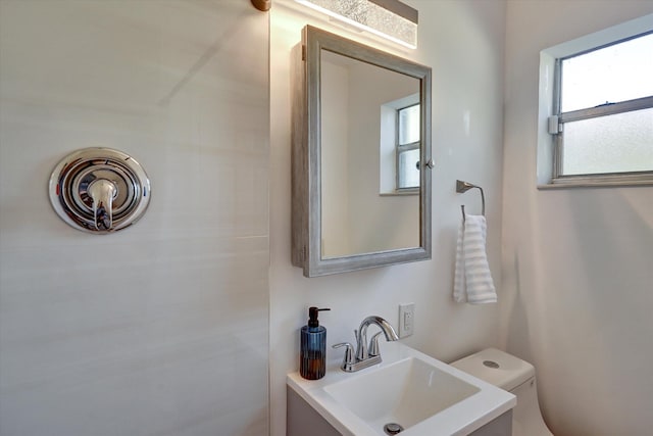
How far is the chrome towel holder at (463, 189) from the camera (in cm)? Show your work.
Edge pixels: (456, 181), (485, 207)
Physical span ≈ 16.0 cm
Span in the image = sqrt((485 - 456)^2 + (207 - 181)^2) = 39 px
Focal length ≈ 330 px
Distance = focal length * physical span / span in the image = 330 * 16.0 / 39 = 135.4 cm
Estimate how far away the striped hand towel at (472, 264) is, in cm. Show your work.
Edge pixels: (474, 214), (474, 304)
Physical span ≈ 33.9 cm
Span in the image = 304 - 214 = 90 px
Distance = focal length * physical span / span in the image = 330 * 33.9 / 90 = 124.3 cm
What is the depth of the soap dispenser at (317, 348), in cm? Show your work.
Edge pixels: (316, 306), (310, 380)
Physical span ≈ 20.6 cm
Span in the image = sqrt((316 - 310)^2 + (380 - 306)^2) = 74 px
Distance = focal length * physical span / span in the image = 330 * 20.6 / 74 = 91.9 cm
